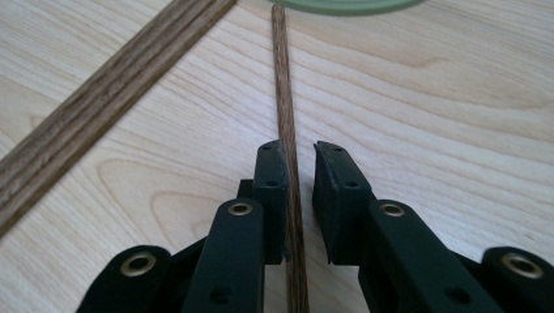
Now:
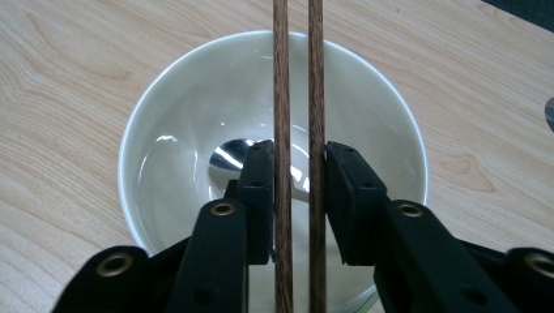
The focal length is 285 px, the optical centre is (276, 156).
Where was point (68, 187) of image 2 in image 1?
out of view
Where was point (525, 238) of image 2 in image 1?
out of view
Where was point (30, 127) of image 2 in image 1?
out of view
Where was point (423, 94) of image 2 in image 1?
out of view
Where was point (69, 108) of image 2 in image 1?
out of view
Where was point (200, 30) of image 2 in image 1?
out of view
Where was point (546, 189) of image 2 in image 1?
out of view
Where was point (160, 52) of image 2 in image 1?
out of view
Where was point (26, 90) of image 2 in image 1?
out of view
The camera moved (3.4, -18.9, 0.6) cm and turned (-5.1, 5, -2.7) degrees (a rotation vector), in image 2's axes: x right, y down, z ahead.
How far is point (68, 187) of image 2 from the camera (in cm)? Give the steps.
Same point in image 1: out of view, so can't triangulate
Estimated depth ≈ 16.9 cm
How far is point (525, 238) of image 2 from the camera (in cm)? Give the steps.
Same point in image 1: out of view, so can't triangulate
Estimated depth ≈ 17.8 cm
